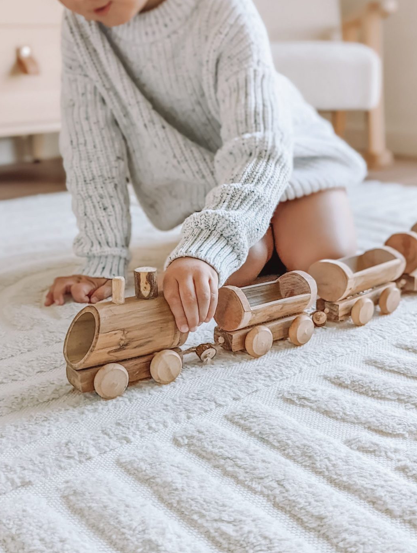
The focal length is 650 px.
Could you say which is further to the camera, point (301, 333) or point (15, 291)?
point (15, 291)

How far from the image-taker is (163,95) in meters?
0.80

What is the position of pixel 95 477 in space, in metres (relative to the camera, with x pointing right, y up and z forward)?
(-0.07, -0.13, 0.41)

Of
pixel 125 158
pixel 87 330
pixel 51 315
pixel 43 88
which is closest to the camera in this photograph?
pixel 87 330

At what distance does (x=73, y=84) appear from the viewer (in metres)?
0.80

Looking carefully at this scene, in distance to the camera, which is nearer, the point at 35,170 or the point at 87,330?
the point at 87,330

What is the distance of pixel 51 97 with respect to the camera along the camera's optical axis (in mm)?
1424

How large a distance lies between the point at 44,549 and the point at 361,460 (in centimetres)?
20

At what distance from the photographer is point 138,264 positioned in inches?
33.9

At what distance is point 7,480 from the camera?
406 millimetres

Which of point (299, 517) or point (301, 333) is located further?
point (301, 333)

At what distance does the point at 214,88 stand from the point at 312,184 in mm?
162

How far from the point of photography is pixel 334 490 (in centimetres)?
40

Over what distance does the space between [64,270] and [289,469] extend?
1.67ft

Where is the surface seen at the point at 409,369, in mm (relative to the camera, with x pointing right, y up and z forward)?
(169, -78, 548)

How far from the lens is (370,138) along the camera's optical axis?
178 centimetres

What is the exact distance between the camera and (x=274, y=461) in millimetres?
421

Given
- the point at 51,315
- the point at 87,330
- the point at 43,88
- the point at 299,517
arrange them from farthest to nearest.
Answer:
the point at 43,88, the point at 51,315, the point at 87,330, the point at 299,517

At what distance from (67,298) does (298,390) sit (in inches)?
12.9

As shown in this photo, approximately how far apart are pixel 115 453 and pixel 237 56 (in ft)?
1.50

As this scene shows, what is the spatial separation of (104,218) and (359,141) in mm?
1523

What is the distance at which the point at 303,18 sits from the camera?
73.5 inches

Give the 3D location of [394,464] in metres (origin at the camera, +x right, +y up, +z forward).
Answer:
(0.12, -0.12, 0.42)
